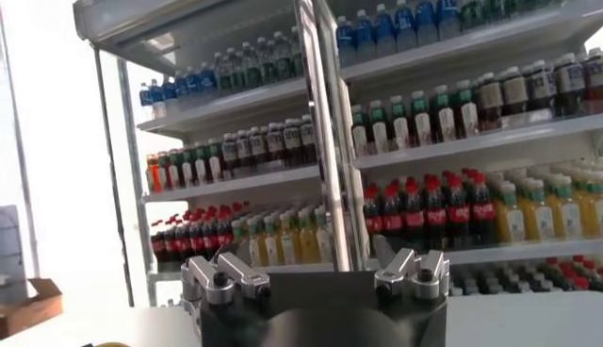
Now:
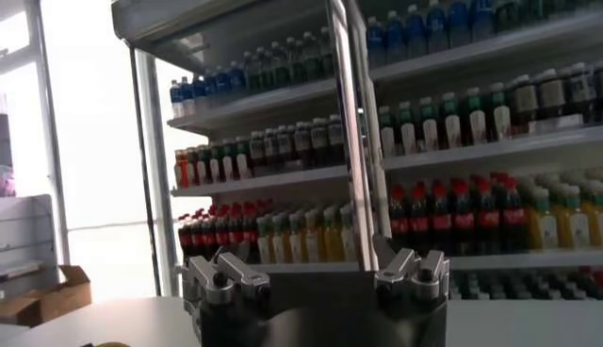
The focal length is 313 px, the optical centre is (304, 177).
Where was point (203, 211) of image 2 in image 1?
[178, 216]
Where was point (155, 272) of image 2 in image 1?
[128, 282]
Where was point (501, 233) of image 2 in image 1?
[472, 228]
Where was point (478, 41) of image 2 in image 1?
[445, 39]
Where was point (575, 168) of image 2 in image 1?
[541, 162]
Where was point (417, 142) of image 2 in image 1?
[389, 141]
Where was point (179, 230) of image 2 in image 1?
[152, 237]
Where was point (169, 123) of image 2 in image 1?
[139, 126]
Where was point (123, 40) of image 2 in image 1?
[87, 41]
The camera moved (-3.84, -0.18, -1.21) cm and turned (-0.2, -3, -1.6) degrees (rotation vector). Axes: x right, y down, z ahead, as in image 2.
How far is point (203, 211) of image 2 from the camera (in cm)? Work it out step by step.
Same point in image 1: (178, 216)
Lens distortion: small
With the camera's turn undone = (178, 216) rotated by (0.2, 3, 1.6) degrees = (196, 211)
Shift in x = 196 - 203 = -7 px, too small to triangulate
Depth ≈ 154.0 cm
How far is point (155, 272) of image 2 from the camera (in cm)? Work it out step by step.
Same point in image 1: (128, 282)
Lens distortion: small
With the camera's turn undone = (128, 282) rotated by (0.2, 3, 1.6) degrees = (146, 273)
Shift in x = 146 - 155 = -9 px, too small to triangulate
Depth ≈ 139.3 cm
